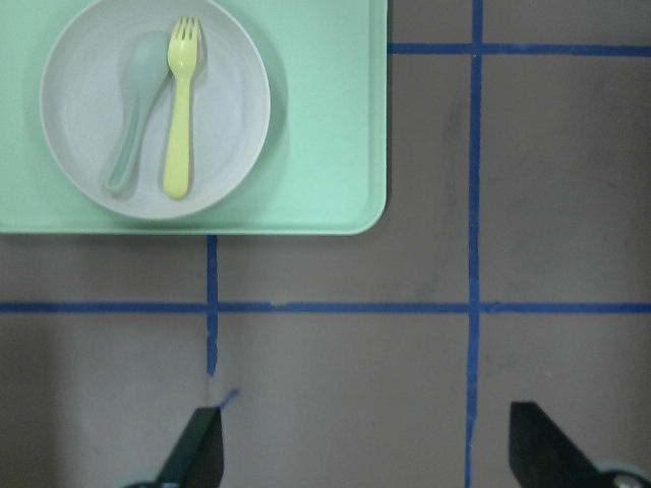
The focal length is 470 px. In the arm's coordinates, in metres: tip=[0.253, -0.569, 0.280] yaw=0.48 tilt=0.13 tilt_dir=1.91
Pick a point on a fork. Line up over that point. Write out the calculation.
Fork: pixel (184, 43)
Where the gripper would land: (338, 315)
Offset right in the picture ≈ -0.130 m
Offset up in the picture ≈ 0.245 m
Picture right, in the arm's axes = (cos(yaw), sin(yaw)) = (cos(0.48), sin(0.48)) = (0.887, 0.462)
Picture up, in the arm's axes = (-sin(yaw), cos(yaw)) = (-0.462, 0.887)
Move = offset right × picture right + offset up × picture up = -0.130 × (0.887, 0.462) + 0.245 × (-0.462, 0.887) = (-0.229, 0.157) m
Target = tip + move = (0.253, -0.569) + (-0.229, 0.157) = (0.024, -0.412) m
Distance to move = √((-0.229)² + 0.157²) = 0.278 m
Already lined up (within 0.02 m)? 0.278 ≥ 0.02, so no
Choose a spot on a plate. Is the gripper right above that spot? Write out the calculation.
Plate: pixel (84, 111)
Where the gripper would land: (338, 315)
Offset right in the picture ≈ -0.224 m
Offset up in the picture ≈ 0.191 m
Picture right, in the arm's axes = (cos(yaw), sin(yaw)) = (cos(0.48), sin(0.48)) = (0.887, 0.462)
Picture up, in the arm's axes = (-sin(yaw), cos(yaw)) = (-0.462, 0.887)
Move = offset right × picture right + offset up × picture up = -0.224 × (0.887, 0.462) + 0.191 × (-0.462, 0.887) = (-0.287, 0.066) m
Target = tip + move = (0.253, -0.569) + (-0.287, 0.066) = (-0.034, -0.503) m
Distance to move = √((-0.287)² + 0.066²) = 0.294 m
Lined up (within 0.02 m)? 0.294 ≥ 0.02, so no
